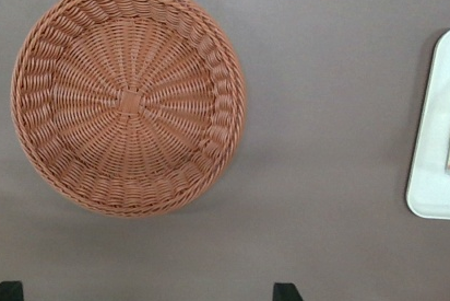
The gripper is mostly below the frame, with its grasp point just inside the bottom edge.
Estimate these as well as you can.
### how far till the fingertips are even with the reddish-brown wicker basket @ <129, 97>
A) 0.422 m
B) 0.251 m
A)

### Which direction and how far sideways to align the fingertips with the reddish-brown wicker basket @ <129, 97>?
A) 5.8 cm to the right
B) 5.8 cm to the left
B)

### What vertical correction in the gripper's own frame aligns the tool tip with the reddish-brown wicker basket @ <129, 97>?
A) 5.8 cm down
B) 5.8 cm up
B)

